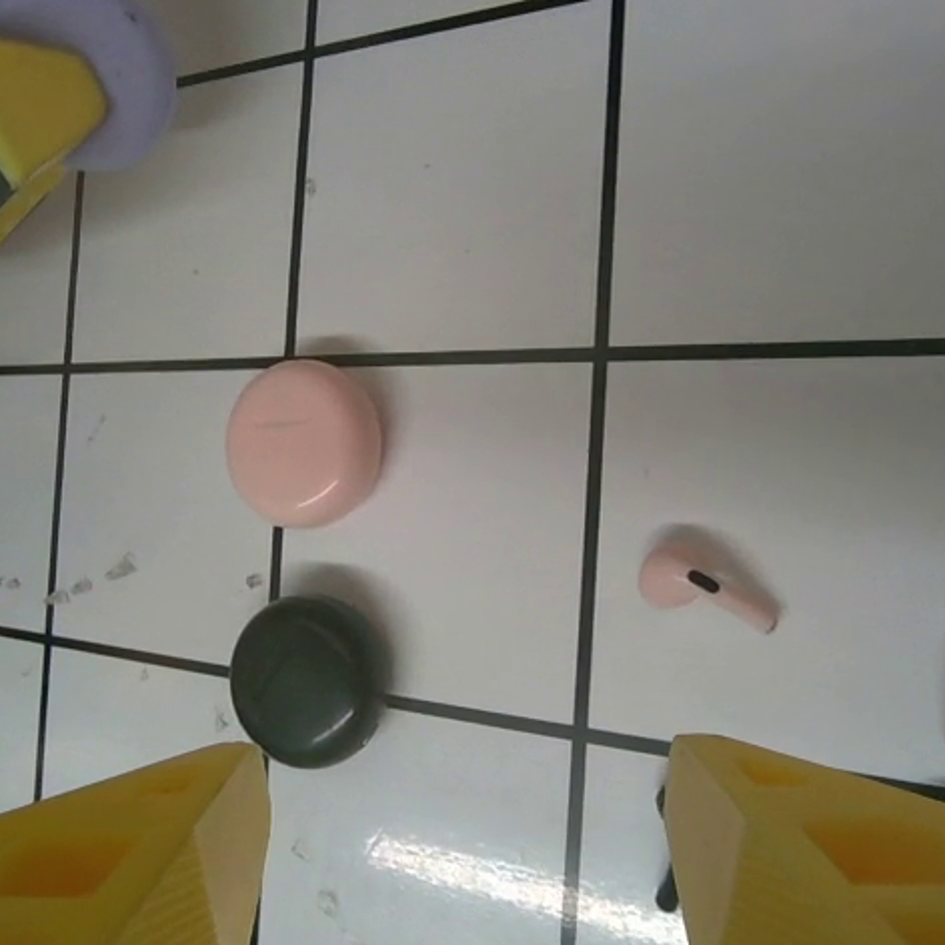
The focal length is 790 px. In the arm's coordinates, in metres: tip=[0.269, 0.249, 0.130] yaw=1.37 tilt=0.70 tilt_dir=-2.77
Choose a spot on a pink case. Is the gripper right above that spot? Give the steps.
Pink case: pixel (305, 441)
Where the gripper would land: (659, 665)
Error right in the image ≈ -0.090 m
Error up in the image ≈ 0.062 m
Image right, in the arm's axes = (cos(yaw), sin(yaw)) = (cos(1.37), sin(1.37)) = (0.199, 0.980)
Image up, in the arm's axes = (-sin(yaw), cos(yaw)) = (-0.980, 0.199)
Move = error right · image right + error up · image up = -0.090 · (0.199, 0.980) + 0.062 · (-0.980, 0.199) = (-0.079, -0.076) m
Target = tip + move = (0.269, 0.249) + (-0.079, -0.076) = (0.190, 0.173) m
Length of the move = √((-0.079)² + (-0.076)²) = 0.110 m
Lined up (within 0.02 m)? 0.110 ≥ 0.02, so no
